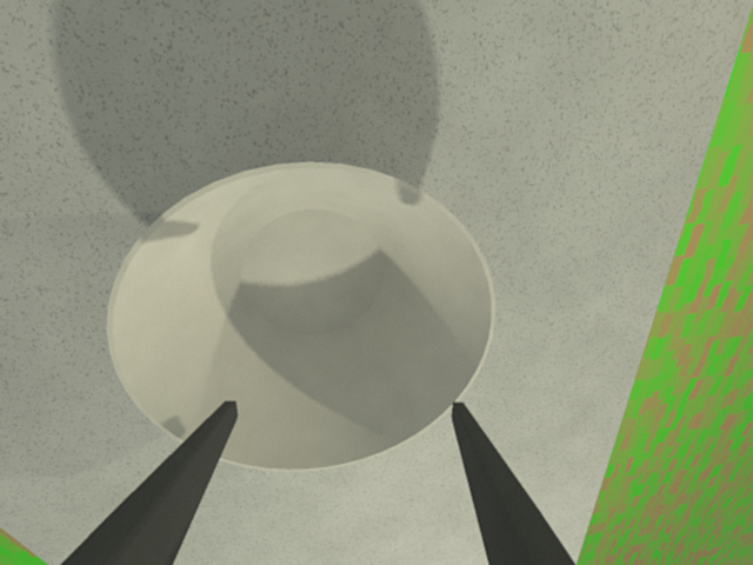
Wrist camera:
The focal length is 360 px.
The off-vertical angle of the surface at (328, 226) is 90°.
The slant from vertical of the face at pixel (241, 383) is 28°.
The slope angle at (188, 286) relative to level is 62°.
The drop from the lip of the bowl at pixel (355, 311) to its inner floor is 3 in.
